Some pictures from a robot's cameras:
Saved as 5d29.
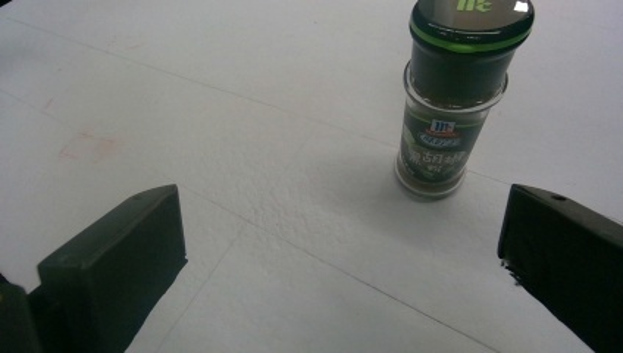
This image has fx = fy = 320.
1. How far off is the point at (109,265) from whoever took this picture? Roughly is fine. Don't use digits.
Six centimetres
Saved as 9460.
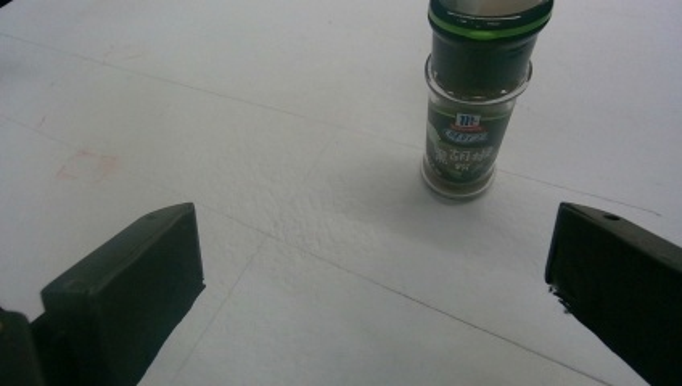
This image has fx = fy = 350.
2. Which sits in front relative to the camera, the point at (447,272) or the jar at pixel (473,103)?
The jar at pixel (473,103)
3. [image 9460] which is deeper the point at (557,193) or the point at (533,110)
The point at (533,110)
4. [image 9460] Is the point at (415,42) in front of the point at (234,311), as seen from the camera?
No
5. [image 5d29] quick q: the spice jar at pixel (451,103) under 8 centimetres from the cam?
No
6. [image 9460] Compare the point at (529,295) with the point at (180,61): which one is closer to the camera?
The point at (529,295)
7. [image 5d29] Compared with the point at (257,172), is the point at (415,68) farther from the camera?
No
